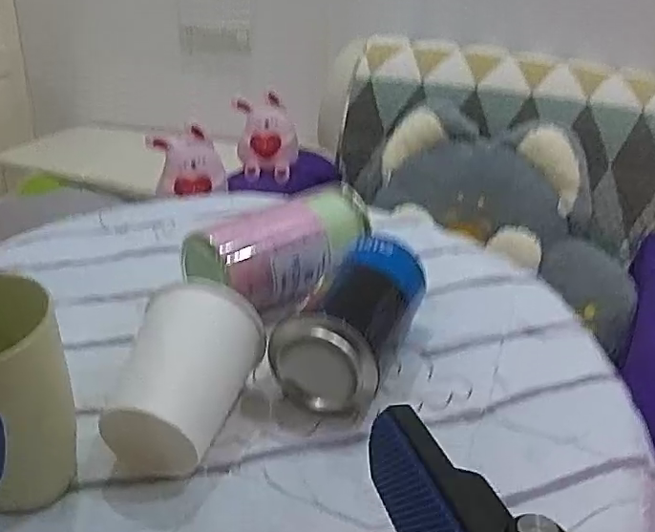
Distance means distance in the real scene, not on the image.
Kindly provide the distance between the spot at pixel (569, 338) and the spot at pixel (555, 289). ~47.4 cm.
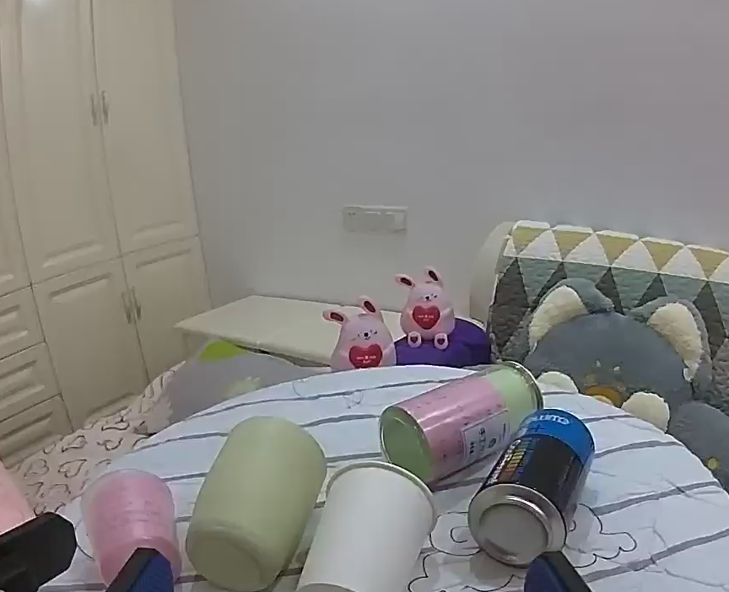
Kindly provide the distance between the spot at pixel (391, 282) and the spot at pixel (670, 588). ~137.9 cm.
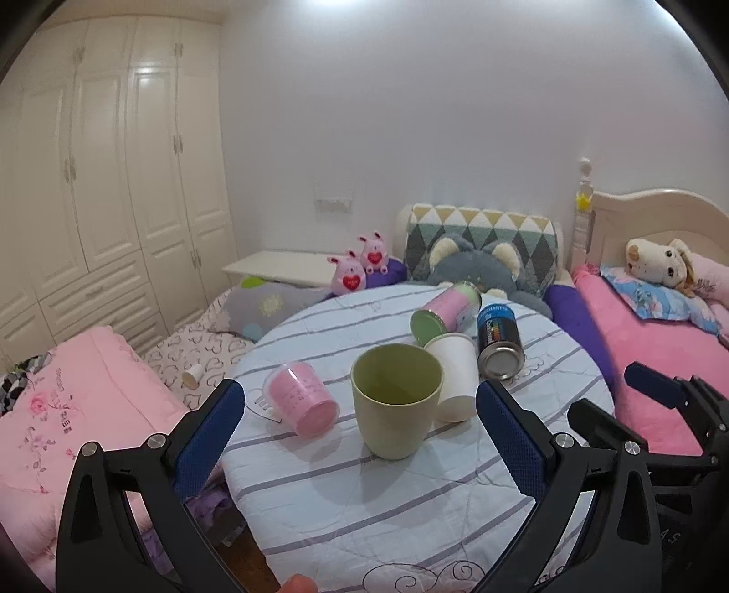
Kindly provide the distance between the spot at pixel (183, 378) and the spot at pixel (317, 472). ~96.5 cm.
